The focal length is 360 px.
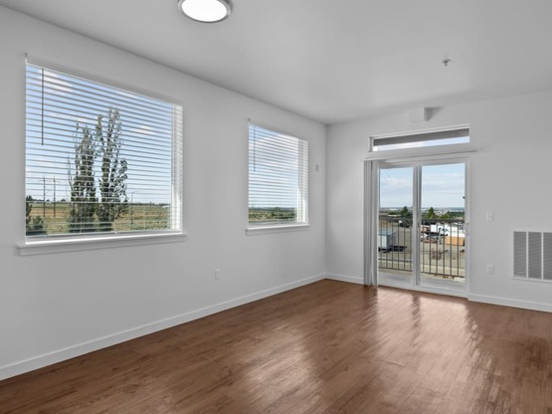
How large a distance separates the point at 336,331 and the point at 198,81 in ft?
10.3

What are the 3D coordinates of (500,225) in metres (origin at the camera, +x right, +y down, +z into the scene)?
(2.98, 0.24, 4.87)

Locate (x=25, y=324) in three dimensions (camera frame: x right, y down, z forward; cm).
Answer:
(-194, 91, 277)

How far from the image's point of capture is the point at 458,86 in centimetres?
440

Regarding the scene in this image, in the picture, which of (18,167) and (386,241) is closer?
(18,167)

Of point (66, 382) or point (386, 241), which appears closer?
point (66, 382)

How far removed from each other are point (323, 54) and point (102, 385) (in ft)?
11.0

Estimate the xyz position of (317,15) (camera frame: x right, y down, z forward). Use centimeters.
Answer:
(32, -147, 280)

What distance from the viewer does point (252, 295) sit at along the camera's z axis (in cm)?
491

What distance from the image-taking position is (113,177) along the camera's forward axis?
11.2 ft

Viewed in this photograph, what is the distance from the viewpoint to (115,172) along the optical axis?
3414mm

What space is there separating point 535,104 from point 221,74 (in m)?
3.94

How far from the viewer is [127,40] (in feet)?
10.5

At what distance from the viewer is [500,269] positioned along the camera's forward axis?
4888 mm

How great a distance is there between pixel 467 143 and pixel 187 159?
386 centimetres

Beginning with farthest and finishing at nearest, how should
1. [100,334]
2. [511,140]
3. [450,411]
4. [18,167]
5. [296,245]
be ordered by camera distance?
[296,245] → [511,140] → [100,334] → [18,167] → [450,411]

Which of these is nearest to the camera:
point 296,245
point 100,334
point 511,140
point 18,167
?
point 18,167

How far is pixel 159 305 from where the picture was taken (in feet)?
12.3

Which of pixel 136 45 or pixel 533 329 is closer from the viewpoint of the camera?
pixel 136 45

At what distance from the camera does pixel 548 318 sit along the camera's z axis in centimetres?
429

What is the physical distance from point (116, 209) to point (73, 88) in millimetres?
1126

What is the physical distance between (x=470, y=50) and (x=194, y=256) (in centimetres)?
347

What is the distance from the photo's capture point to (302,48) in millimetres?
3360
